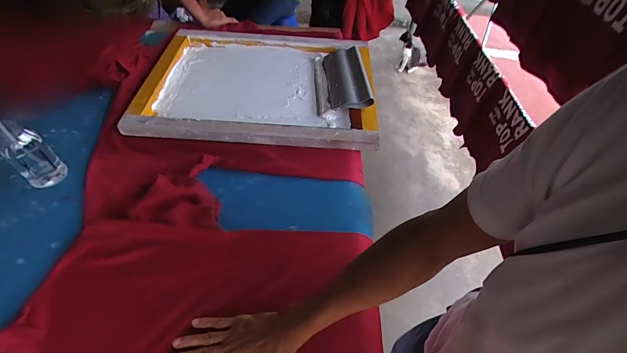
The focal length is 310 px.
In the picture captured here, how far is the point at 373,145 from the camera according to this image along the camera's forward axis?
74.2 cm

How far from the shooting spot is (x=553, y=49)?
104.8 cm

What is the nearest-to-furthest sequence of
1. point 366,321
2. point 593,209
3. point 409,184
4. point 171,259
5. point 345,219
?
1. point 593,209
2. point 366,321
3. point 171,259
4. point 345,219
5. point 409,184

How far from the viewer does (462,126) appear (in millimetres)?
1618

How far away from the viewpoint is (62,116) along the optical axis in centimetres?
77.4

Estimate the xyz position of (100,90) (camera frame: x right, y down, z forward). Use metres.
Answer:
(-0.557, -0.224, 0.822)

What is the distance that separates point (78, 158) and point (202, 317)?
488 mm

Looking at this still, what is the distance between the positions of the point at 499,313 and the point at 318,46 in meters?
0.976

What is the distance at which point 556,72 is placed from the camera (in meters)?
1.083

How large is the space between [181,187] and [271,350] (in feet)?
1.128

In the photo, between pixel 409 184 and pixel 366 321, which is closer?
pixel 366 321

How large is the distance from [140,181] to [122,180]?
37 mm

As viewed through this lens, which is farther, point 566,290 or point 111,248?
point 111,248

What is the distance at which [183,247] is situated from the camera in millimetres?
556

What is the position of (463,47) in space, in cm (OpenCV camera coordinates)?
(84.1, -71.9, 175.6)

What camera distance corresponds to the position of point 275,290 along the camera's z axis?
525mm

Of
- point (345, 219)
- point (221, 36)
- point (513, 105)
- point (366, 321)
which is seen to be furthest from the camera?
point (513, 105)

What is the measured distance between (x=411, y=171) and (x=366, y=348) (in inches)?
64.80

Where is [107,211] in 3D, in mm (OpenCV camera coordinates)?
(-411, 70, 626)

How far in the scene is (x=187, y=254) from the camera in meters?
0.546

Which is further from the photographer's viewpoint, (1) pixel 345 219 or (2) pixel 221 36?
(2) pixel 221 36

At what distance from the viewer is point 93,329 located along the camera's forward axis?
0.484 meters

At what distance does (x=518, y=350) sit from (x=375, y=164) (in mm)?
1705
